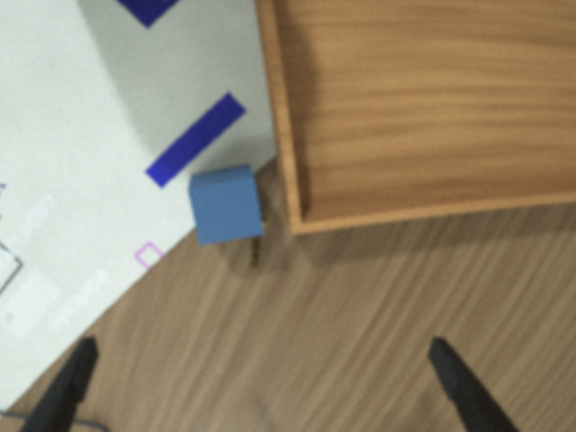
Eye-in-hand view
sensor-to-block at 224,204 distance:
171 millimeters
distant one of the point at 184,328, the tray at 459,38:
The point at 184,328
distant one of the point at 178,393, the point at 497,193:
The point at 178,393
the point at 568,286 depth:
246 millimeters
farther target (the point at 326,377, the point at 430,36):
The point at 326,377
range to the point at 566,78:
198 millimeters
